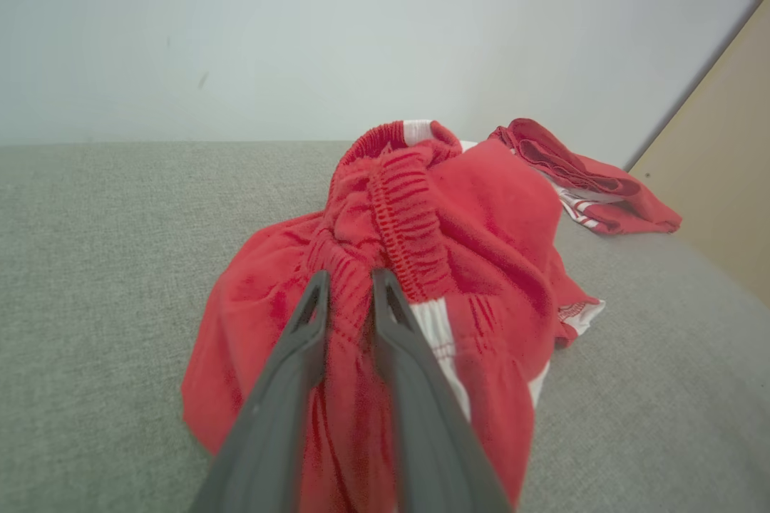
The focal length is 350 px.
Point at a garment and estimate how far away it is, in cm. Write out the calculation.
Position in the image: (610, 204)
Opposite edges: (567, 212), (595, 161)
Apparent size = sqrt((595 - 567)^2 + (212 - 161)^2) = 58 px
Actual size ≈ 5.6 cm
Depth = focal length * actual size / apparent size = 350 * 5.6 / 58 = 33.8 cm
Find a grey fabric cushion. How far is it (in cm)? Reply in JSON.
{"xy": [65, 243], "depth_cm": 15.1}
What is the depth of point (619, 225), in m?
0.33
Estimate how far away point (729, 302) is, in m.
0.32
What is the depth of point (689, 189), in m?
0.99
